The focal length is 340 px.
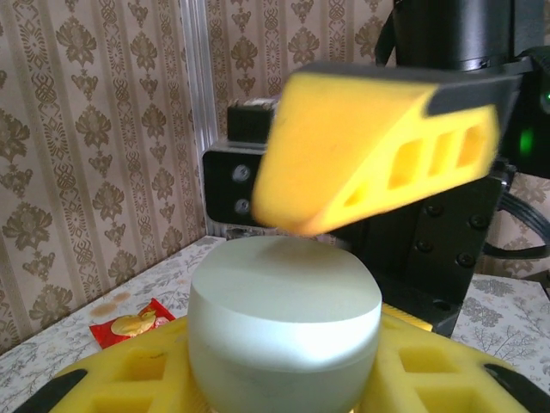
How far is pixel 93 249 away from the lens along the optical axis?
597mm

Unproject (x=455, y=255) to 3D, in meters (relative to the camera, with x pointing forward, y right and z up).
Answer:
(0.124, 0.066, -0.018)

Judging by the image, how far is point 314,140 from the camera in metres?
0.065

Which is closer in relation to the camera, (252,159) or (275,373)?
(275,373)

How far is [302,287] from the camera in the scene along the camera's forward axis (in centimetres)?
6.4

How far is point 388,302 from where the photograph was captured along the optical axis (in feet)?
0.415

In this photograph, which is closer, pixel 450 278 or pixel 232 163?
pixel 450 278

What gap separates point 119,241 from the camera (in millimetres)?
647

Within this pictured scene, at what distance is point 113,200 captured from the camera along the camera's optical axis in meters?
0.627

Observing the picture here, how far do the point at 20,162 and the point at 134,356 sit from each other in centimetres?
54.8

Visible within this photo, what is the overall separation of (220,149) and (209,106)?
68.3 cm

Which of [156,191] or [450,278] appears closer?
[450,278]

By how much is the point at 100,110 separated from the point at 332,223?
2.117 feet

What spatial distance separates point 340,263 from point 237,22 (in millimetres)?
784

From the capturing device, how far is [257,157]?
0.163 metres

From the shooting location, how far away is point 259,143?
6.52 inches

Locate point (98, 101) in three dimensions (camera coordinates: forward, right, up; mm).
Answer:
(584, -316, 185)

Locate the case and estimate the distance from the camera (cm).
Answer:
[284, 327], 5.3 cm
